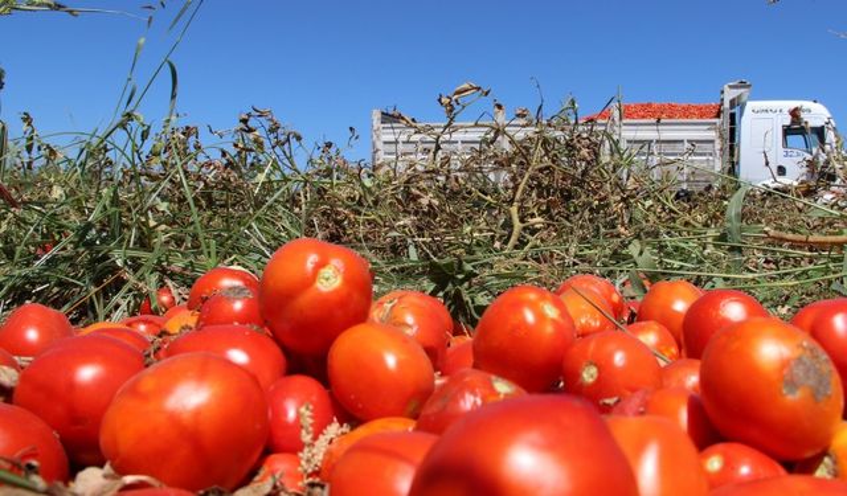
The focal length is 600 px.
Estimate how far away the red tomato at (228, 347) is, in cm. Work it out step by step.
Edge pixels: (175, 337), (284, 374)
Physical size ≈ 7.1 cm
Size in pixels = √((284 − 175)² + (374 − 337)²) = 115 px
Depth = focal length × physical size ÷ size in pixels = 600 × 7.1 ÷ 115 = 37.0 cm
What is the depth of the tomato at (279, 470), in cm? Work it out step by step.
Edge pixels: (254, 477), (304, 477)
Physical size ≈ 2.5 cm
Size in pixels = 304 − 254 = 50 px
Depth = focal length × physical size ÷ size in pixels = 600 × 2.5 ÷ 50 = 30.0 cm
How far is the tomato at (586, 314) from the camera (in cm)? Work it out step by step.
Edge pixels: (576, 287), (598, 332)
Physical size ≈ 4.1 cm
Size in pixels = √((598 − 576)² + (332 − 287)²) = 50 px
Depth = focal length × physical size ÷ size in pixels = 600 × 4.1 ÷ 50 = 49.2 cm
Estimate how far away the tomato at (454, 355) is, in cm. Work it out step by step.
Edge pixels: (456, 336), (456, 372)
Physical size ≈ 2.6 cm
Size in pixels = 372 − 336 = 36 px
Depth = focal length × physical size ÷ size in pixels = 600 × 2.6 ÷ 36 = 43.3 cm
